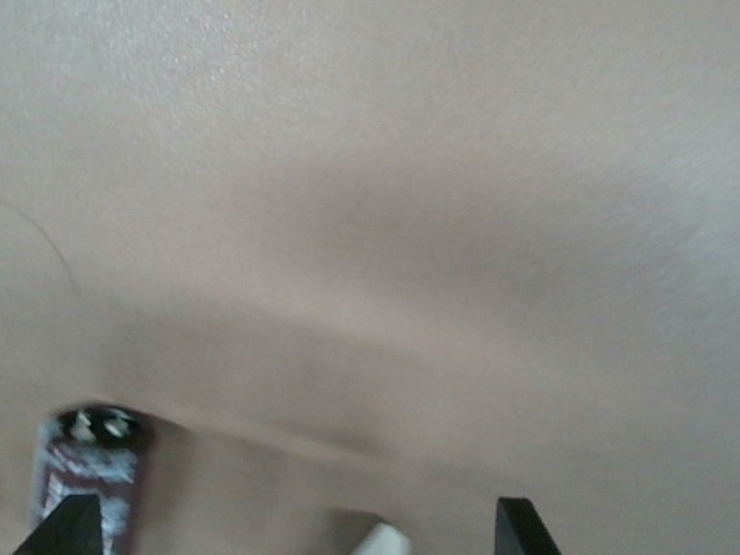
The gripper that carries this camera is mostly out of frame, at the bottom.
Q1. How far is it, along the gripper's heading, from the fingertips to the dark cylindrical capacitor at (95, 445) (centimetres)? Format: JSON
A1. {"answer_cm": 1.2}

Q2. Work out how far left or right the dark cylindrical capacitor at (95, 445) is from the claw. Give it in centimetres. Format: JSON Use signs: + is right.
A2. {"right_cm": -5.4}

